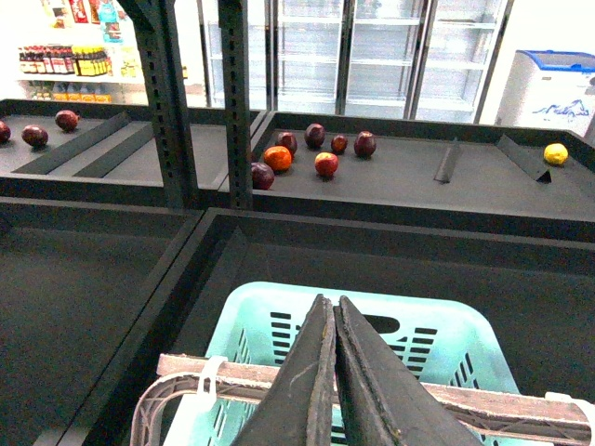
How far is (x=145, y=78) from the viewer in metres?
0.715

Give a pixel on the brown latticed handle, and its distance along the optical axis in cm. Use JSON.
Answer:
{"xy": [484, 399], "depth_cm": 19.3}

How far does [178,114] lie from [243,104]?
158 mm

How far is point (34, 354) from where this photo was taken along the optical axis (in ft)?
1.944

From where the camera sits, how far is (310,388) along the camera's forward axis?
6.5 centimetres

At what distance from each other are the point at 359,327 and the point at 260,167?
1.000m

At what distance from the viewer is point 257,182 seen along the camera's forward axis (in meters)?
1.052

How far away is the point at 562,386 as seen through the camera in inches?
21.70

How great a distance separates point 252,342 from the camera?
45.1 cm

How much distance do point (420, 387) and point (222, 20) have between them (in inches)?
27.92

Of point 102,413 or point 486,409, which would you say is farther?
point 102,413

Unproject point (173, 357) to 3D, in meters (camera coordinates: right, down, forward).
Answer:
(-0.076, 0.079, 0.226)

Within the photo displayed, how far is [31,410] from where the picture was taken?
0.511m

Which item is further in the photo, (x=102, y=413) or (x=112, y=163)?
(x=112, y=163)

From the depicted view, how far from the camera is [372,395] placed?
0.213ft

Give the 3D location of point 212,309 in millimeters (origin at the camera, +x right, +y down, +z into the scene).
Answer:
(-151, 146, 657)

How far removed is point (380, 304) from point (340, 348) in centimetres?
36.0

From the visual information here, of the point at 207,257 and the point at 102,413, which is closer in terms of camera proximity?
the point at 102,413
